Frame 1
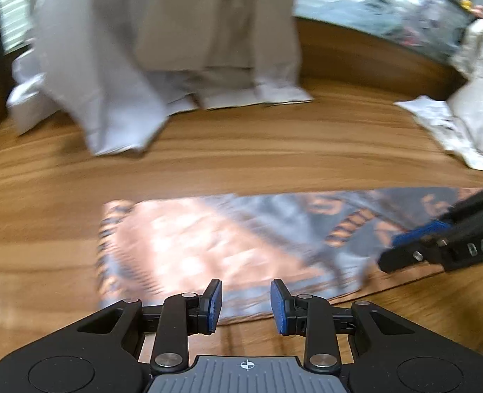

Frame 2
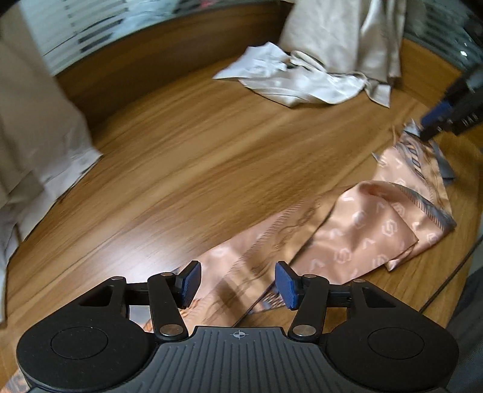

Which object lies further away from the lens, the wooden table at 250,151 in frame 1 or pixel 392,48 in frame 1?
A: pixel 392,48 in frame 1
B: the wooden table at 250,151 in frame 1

A

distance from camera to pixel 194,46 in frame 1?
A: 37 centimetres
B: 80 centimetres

A

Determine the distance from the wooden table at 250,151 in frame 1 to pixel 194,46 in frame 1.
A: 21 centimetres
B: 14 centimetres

A

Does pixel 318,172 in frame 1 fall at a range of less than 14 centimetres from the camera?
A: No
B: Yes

A

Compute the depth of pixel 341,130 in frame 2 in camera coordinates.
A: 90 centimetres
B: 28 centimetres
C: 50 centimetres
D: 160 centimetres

B

